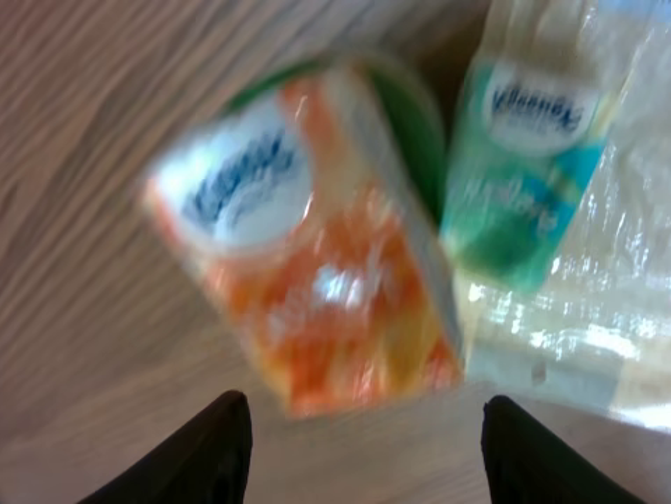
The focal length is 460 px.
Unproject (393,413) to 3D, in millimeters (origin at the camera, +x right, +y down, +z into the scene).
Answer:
(35, 96, 267)

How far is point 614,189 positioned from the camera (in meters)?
0.164

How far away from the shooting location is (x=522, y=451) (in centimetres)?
7.0

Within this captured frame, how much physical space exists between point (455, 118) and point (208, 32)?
0.345 feet

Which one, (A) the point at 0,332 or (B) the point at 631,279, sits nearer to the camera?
(B) the point at 631,279

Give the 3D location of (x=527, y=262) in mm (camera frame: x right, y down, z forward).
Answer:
(68, 4, 156)

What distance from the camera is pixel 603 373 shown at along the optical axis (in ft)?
0.665

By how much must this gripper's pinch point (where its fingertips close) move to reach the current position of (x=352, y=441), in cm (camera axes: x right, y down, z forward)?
(0.4, 8.5, 19.1)

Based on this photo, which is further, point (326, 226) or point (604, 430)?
point (604, 430)

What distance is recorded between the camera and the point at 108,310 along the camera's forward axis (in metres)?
0.271

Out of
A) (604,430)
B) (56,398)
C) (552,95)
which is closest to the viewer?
(552,95)

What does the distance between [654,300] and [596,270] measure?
29 mm

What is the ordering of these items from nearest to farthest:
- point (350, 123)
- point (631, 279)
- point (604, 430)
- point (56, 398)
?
point (350, 123), point (631, 279), point (604, 430), point (56, 398)

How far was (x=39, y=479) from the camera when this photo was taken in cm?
37.3

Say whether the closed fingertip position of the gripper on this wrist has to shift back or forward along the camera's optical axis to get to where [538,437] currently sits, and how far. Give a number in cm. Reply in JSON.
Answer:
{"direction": "back", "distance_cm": 2.5}

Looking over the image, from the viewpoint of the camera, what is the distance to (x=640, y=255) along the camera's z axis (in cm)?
17.4

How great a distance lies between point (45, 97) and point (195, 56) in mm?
78

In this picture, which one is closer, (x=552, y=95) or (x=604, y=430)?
(x=552, y=95)

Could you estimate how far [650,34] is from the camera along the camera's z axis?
0.450 ft

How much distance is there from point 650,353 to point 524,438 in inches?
6.62

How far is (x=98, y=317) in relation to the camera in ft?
0.903

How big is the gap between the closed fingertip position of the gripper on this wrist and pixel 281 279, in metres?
0.035

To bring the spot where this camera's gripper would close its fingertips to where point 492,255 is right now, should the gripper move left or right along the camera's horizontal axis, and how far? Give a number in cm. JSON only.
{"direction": "right", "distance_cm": 4.9}

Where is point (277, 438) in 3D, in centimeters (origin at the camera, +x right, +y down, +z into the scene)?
(-3.7, 12.1, 29.8)

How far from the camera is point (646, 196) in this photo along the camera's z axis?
16.1 centimetres

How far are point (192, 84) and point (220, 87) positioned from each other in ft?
0.041

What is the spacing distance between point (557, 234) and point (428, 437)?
0.170m
